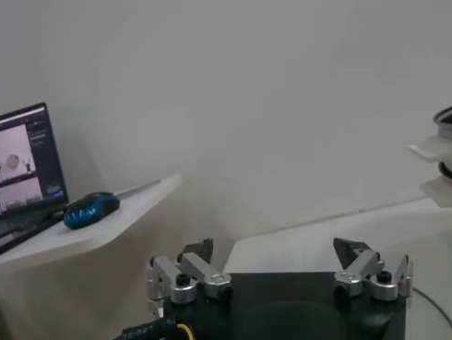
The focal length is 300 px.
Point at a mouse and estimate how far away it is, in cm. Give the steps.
Location: (99, 204)
Endpoints: (65, 221), (116, 196)
Span in the image = sqrt((116 - 65)^2 + (221 - 196)^2) = 57 px
Actual span ≈ 8.4 cm
Distance = focal length * actual span / span in the image = 300 * 8.4 / 57 = 44.2 cm
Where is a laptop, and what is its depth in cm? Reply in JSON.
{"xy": [12, 182], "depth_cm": 68.6}
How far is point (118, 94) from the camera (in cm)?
73.1
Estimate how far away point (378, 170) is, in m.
0.700
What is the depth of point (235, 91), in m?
0.696
